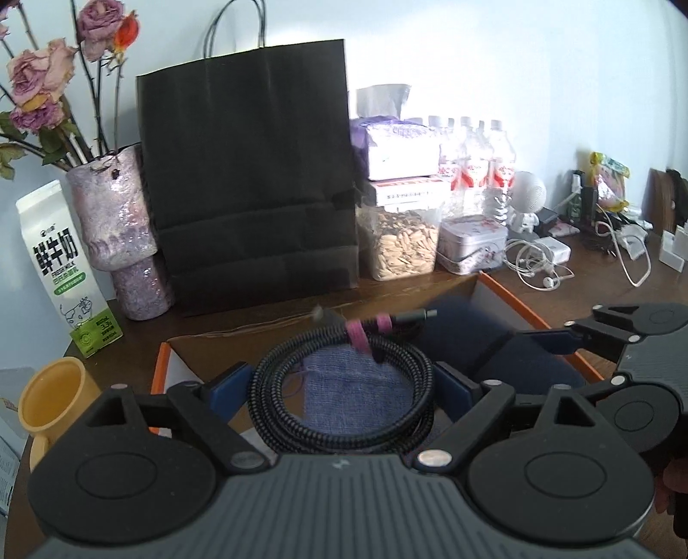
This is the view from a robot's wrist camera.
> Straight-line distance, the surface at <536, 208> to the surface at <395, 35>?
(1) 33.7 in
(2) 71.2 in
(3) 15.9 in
3
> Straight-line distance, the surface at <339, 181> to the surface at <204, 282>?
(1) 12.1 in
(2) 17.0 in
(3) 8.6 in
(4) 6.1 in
3
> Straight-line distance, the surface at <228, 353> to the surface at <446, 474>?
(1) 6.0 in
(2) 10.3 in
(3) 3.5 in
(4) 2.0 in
2
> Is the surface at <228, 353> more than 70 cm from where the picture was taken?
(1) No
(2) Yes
1
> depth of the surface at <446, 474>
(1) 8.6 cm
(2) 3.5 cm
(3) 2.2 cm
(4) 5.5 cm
4
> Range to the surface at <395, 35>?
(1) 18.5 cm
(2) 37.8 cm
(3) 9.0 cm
2
